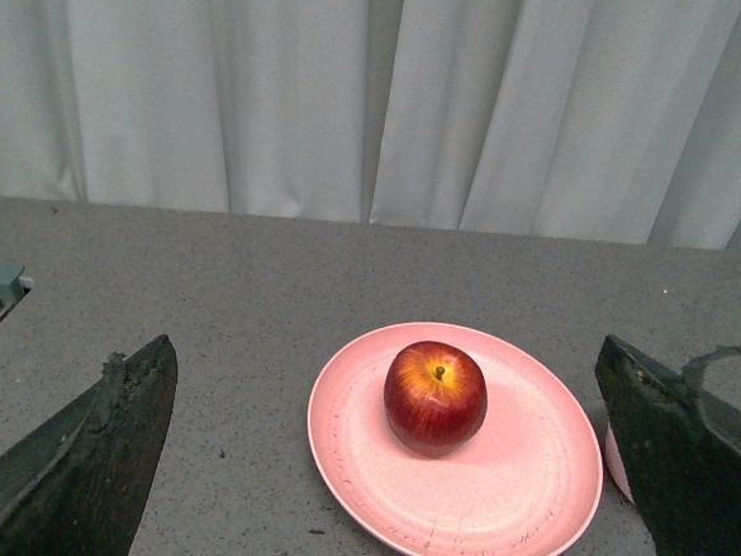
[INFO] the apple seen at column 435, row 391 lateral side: right
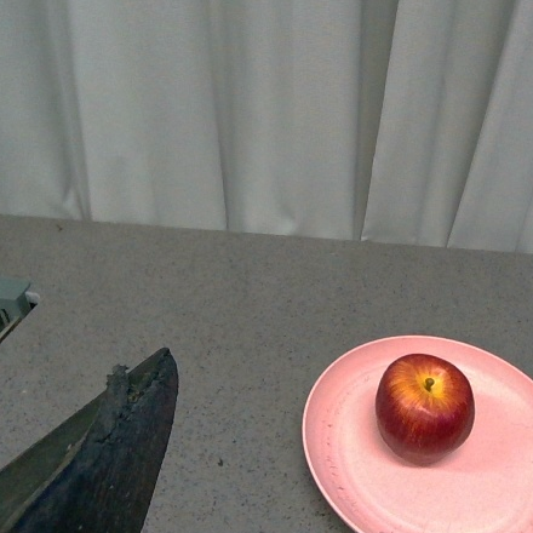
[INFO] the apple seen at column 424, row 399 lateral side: right
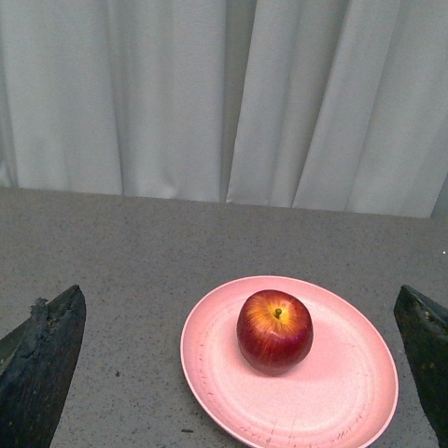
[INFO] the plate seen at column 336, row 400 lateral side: right
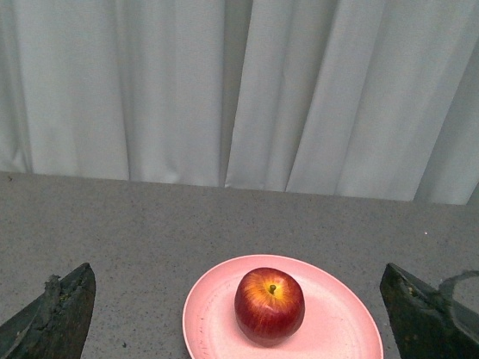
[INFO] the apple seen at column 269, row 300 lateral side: right
